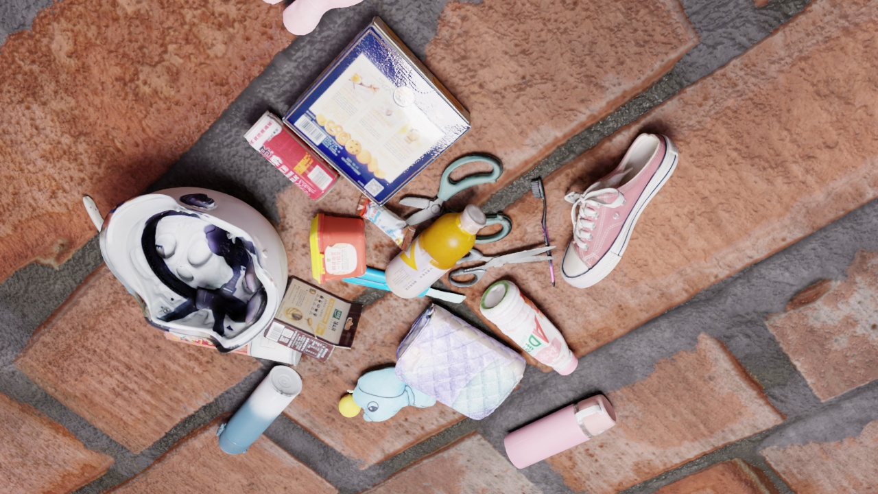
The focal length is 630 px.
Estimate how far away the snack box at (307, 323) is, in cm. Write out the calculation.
Edges: (279, 306), (354, 338)
True size across the view ≈ 12.7 cm
Size in pixels = √((354 - 279)² + (338 - 306)²) = 82 px
Depth = focal length · true size / size in pixels = 630 · 12.7 / 82 = 97.6 cm
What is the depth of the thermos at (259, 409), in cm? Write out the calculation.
Edges: (295, 370), (223, 451)
True size across the view ≈ 19.6 cm
Size in pixels = √((295 - 223)² + (451 - 370)²) = 108 px
Depth = focal length · true size / size in pixels = 630 · 19.6 / 108 = 114.3 cm
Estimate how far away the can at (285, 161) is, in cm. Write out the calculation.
Edges: (255, 122), (329, 190)
True size across the view ≈ 13.9 cm
Size in pixels = √((329 - 255)² + (190 - 122)²) = 100 px
Depth = focal length · true size / size in pixels = 630 · 13.9 / 100 = 87.6 cm
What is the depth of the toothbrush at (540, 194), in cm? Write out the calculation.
Edges: (533, 178), (555, 285)
True size across the view ≈ 16.3 cm
Size in pixels = √((555 - 533)² + (285 - 178)²) = 109 px
Depth = focal length · true size / size in pixels = 630 · 16.3 / 109 = 94.2 cm
